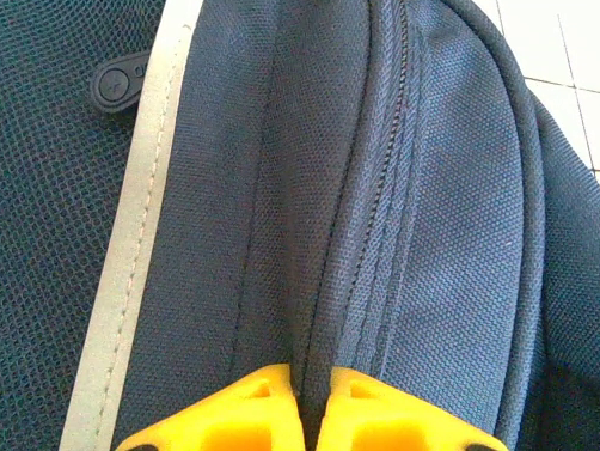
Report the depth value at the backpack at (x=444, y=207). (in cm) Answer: ~11.2 cm
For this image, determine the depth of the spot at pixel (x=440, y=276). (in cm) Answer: ~10.6 cm
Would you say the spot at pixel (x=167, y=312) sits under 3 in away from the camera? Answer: no
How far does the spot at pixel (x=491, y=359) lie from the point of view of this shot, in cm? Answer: ~11.3 cm
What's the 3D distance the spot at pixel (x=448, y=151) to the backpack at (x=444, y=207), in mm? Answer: ~16 mm
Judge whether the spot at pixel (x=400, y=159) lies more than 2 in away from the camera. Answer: yes
